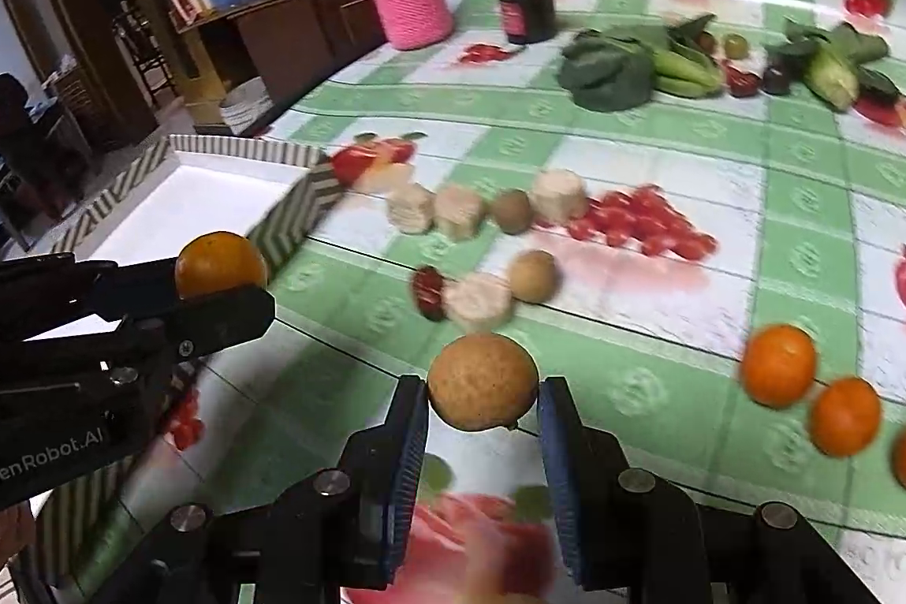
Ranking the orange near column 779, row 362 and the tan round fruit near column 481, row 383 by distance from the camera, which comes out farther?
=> The orange
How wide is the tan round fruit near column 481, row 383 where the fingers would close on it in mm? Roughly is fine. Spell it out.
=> Twenty-eight millimetres
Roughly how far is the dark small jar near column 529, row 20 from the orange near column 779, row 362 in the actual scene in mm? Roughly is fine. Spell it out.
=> Four hundred three millimetres
